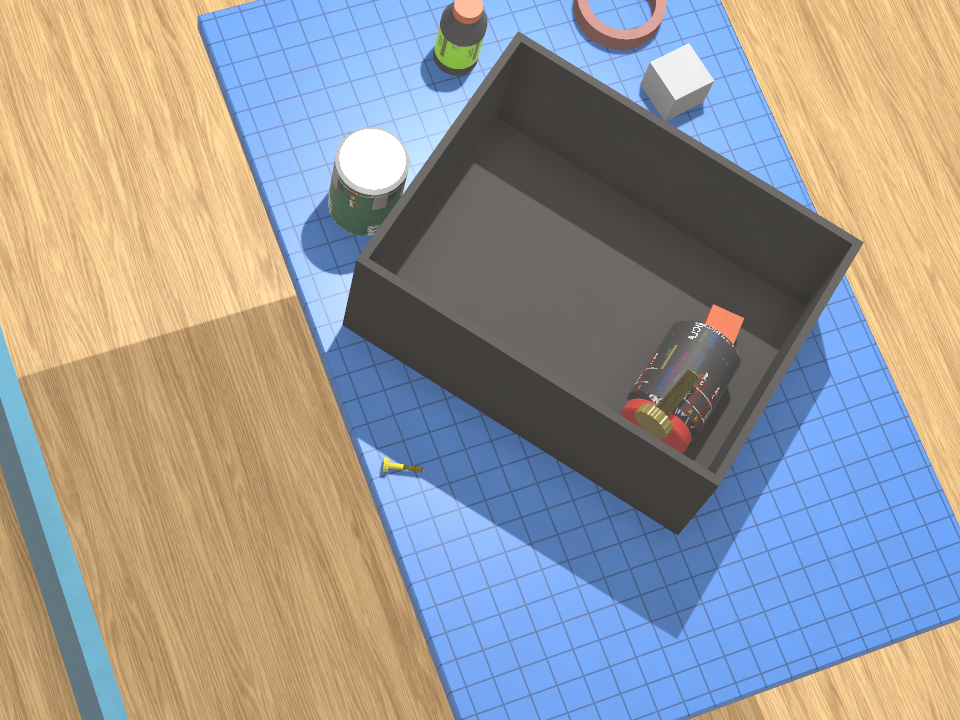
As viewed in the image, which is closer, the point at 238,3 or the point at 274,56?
the point at 274,56

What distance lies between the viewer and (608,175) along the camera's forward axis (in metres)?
2.238

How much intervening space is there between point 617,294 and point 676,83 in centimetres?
23.8

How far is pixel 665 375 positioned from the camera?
83.01 inches

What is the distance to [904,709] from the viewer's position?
9.371 ft

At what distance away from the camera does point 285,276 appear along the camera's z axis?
2.949 meters

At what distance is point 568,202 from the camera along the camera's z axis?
7.363 ft

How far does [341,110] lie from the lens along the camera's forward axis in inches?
88.51

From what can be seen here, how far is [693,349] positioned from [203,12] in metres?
1.235

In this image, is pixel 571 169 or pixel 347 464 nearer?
pixel 571 169

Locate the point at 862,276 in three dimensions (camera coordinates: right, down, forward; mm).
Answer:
(552, -120, 3072)

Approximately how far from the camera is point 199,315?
114.64 inches

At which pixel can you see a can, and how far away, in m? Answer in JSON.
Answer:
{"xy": [367, 179], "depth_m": 2.103}

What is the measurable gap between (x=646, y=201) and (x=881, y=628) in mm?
503

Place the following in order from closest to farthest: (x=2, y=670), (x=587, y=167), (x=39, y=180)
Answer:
(x=587, y=167)
(x=2, y=670)
(x=39, y=180)

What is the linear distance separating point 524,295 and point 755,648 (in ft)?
1.407

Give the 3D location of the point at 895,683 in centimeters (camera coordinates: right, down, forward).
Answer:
(55.9, 43.6, 286.7)

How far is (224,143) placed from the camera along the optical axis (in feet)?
9.862
